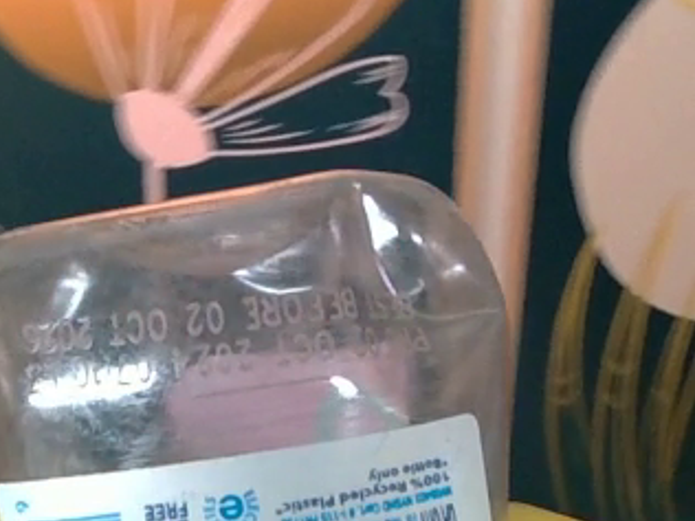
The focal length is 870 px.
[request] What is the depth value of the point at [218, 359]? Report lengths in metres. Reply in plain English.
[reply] The depth of the point at [218, 359] is 0.069 m.
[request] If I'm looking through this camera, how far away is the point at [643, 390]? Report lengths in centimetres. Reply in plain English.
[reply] Relative to the camera, the point at [643, 390] sits at a depth of 58.7 cm.
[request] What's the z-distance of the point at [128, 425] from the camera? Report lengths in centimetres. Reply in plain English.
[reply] The point at [128, 425] has a depth from the camera of 6.8 cm.
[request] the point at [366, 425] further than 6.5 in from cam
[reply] Nope
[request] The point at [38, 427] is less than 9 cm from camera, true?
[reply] Yep
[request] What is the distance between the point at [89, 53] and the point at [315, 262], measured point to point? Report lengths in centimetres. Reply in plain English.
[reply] The point at [89, 53] and the point at [315, 262] are 43.2 cm apart.
